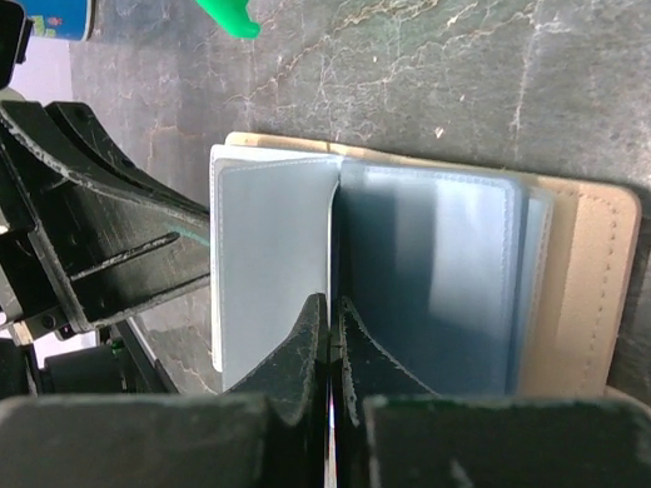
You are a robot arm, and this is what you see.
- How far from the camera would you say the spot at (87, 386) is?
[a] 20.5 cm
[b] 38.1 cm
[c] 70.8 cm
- b
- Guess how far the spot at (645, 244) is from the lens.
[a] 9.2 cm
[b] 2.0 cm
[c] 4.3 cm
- a
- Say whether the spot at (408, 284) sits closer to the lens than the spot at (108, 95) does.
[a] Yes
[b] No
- a
